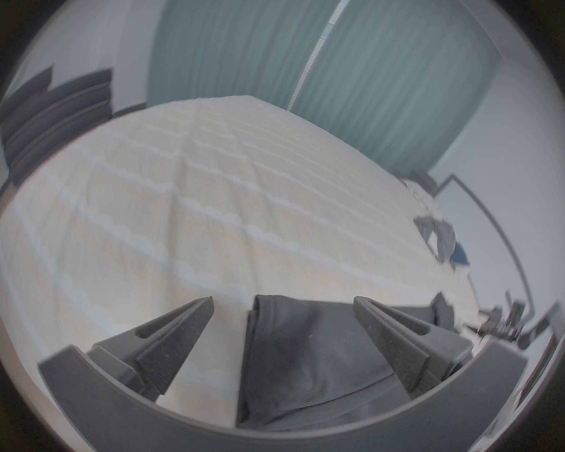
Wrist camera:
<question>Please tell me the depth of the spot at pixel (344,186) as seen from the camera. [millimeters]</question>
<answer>395</answer>
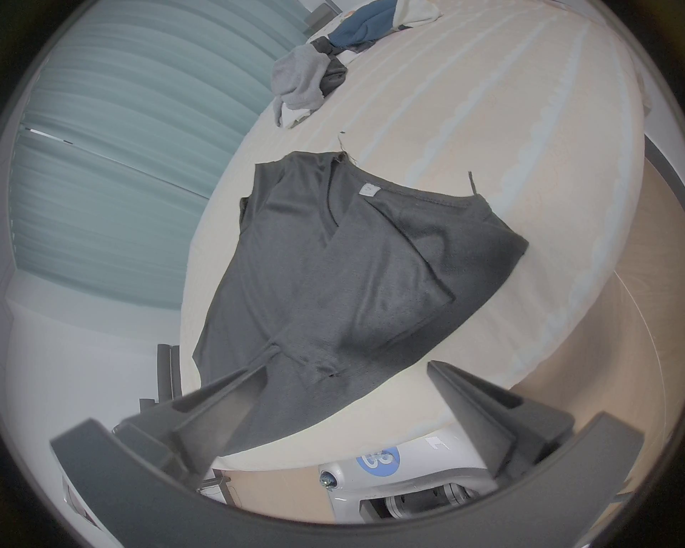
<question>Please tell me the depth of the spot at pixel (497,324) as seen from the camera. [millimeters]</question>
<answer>86</answer>
